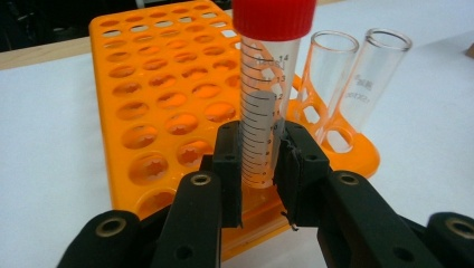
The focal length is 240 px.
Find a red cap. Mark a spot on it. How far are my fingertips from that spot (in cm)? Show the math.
Where the fingertips would meet: pixel (257, 150), depth ~ 11.4 cm
Red cap: pixel (268, 19), depth ~ 5.5 cm
Forward = object depth - fingertip depth = 5.5 - 11.4 = -5.9 cm
Right of the fingertips ~ -0.2 cm
Down from the fingertips ~ -3.4 cm
Distance = sqrt(forward**2 + right**2 + down**2) = sqrt((-5.9)**2 + (-0.2)**2 + (-3.4)**2) = 6.8 cm
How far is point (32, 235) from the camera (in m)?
0.139
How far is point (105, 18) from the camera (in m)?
0.229
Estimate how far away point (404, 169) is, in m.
0.169
